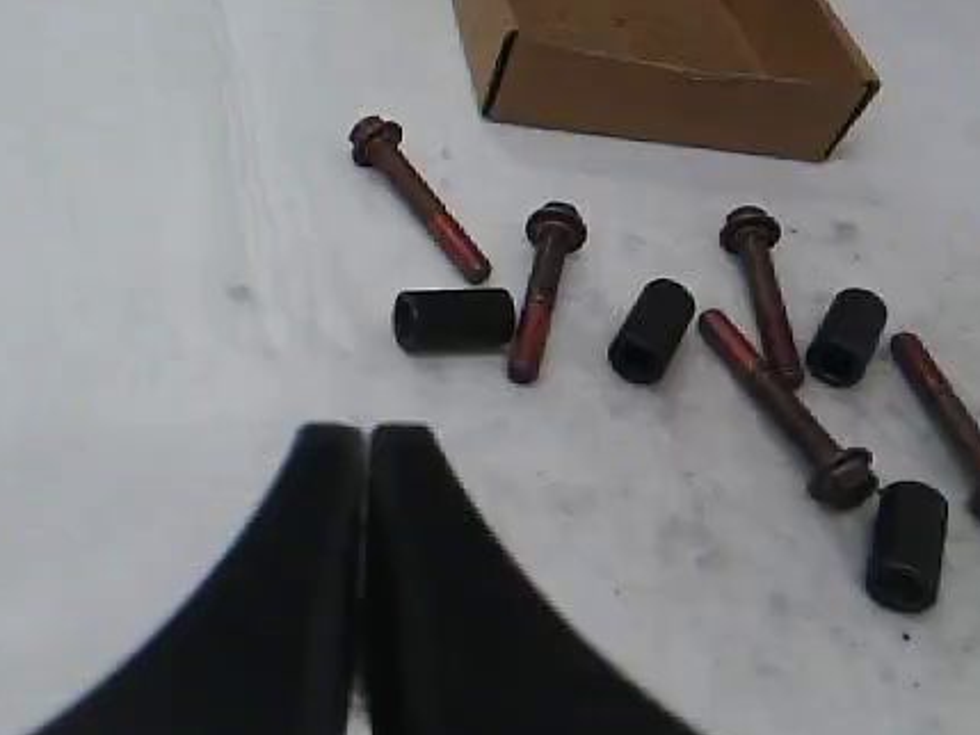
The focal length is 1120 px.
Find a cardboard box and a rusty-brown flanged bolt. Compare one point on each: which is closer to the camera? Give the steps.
Cardboard box: pixel (640, 12), depth ≈ 48.7 cm
Rusty-brown flanged bolt: pixel (844, 480), depth ≈ 29.7 cm
Depths: 29.7 < 48.7
Closer to the camera: rusty-brown flanged bolt
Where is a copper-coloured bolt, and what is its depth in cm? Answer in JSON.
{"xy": [553, 229], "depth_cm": 35.7}
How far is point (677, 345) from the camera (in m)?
0.339
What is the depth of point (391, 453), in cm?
10.5
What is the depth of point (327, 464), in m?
0.103
